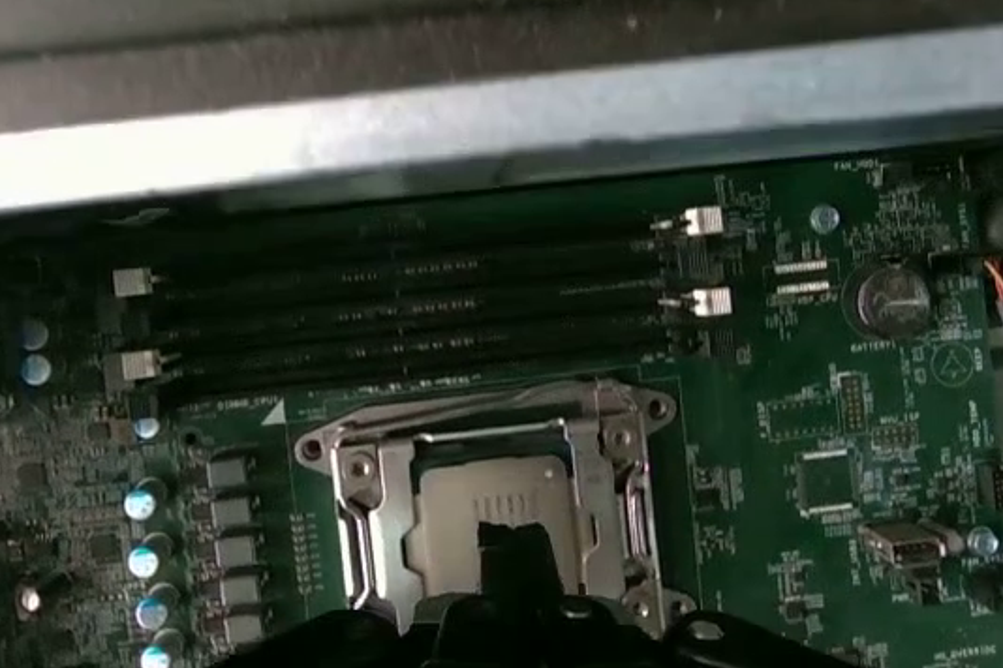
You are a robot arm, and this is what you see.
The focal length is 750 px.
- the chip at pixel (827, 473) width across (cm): 1.6
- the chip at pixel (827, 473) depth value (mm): 205
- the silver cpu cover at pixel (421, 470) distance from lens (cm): 19.4
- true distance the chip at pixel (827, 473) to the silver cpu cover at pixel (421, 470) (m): 0.113
